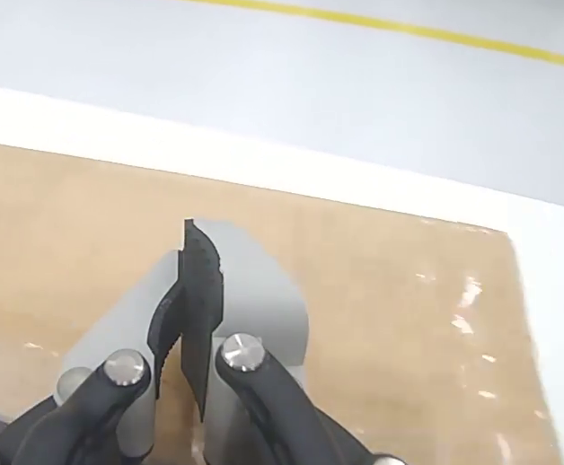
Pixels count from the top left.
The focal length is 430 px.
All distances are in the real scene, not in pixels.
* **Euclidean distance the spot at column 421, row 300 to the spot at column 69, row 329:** 12.7 centimetres
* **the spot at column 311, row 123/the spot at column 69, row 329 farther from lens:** the spot at column 311, row 123
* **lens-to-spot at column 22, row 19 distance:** 175.0 centimetres
